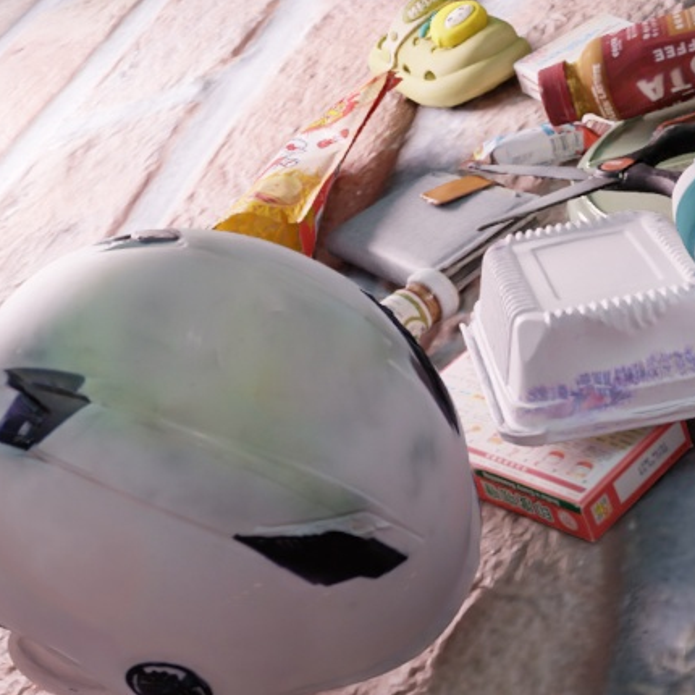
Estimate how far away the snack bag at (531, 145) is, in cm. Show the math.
Edge pixels: (466, 165), (614, 124)
Physical size ≈ 10.5 cm
Apparent size = √((614 − 466)² + (165 − 124)²) = 154 px
Focal length ≈ 1480 px
Distance = focal length × physical size / apparent size = 1480 × 10.5 / 154 = 100.9 cm
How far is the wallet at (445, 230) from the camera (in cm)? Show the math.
Edge pixels: (326, 248), (536, 197)
Physical size ≈ 14.3 cm
Apparent size = √((536 − 326)² + (248 − 197)²) = 216 px
Distance = focal length × physical size / apparent size = 1480 × 14.3 / 216 = 98.0 cm
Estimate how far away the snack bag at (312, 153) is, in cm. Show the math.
Edge pixels: (391, 73), (250, 235)
Physical size ≈ 15.7 cm
Apparent size = √((391 − 250)² + (235 − 73)²) = 215 px
Distance = focal length × physical size / apparent size = 1480 × 15.7 / 215 = 108.1 cm
